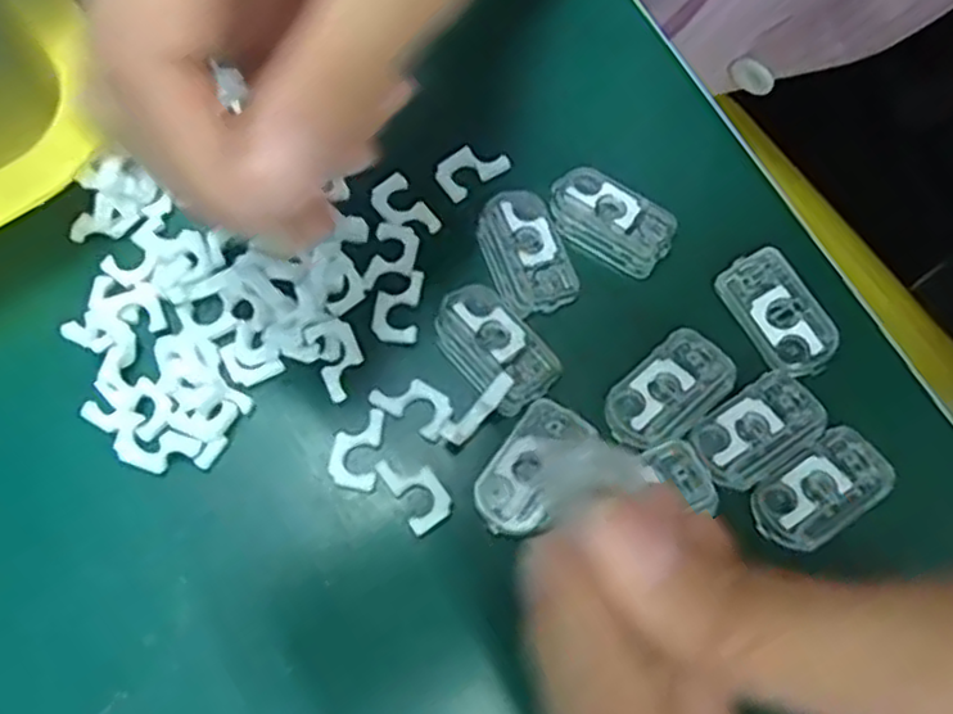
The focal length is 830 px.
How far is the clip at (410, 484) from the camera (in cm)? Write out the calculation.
Opposite edges: (381, 461), (425, 534)
Actual size: about 2.2 cm
Size in the image = sqrt((425 - 381)^2 + (534 - 461)^2) = 85 px
Depth = focal length * actual size / size in the image = 830 * 2.2 / 85 = 21.5 cm
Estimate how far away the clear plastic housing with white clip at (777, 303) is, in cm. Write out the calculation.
Opposite edges: (737, 258), (821, 369)
Actual size: about 3.9 cm
Size in the image = sqrt((821 - 737)^2 + (369 - 258)^2) = 139 px
Depth = focal length * actual size / size in the image = 830 * 3.9 / 139 = 23.3 cm
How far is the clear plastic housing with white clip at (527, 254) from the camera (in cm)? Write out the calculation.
Opposite edges: (498, 193), (551, 312)
Actual size: about 3.7 cm
Size in the image = sqrt((551 - 498)^2 + (312 - 193)^2) = 130 px
Depth = focal length * actual size / size in the image = 830 * 3.7 / 130 = 23.6 cm
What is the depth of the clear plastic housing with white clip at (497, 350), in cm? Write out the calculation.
Opposite edges: (444, 297), (541, 396)
Actual size: about 3.8 cm
Size in the image = sqrt((541 - 444)^2 + (396 - 297)^2) = 139 px
Depth = focal length * actual size / size in the image = 830 * 3.8 / 139 = 22.7 cm
